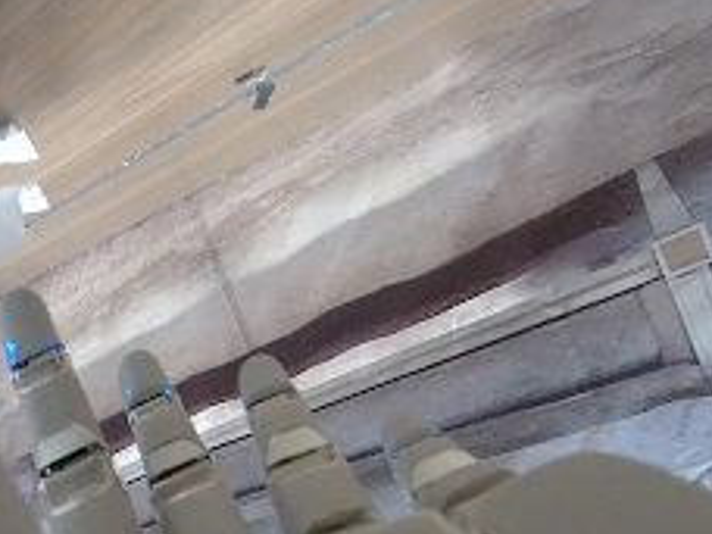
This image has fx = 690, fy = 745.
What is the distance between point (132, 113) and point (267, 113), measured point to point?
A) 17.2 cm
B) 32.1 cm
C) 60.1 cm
A) 17.2 cm
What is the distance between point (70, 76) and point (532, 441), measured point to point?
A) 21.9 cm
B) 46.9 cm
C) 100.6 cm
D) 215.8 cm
B) 46.9 cm
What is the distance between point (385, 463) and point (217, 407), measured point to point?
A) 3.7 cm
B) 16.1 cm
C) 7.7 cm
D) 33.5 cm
B) 16.1 cm
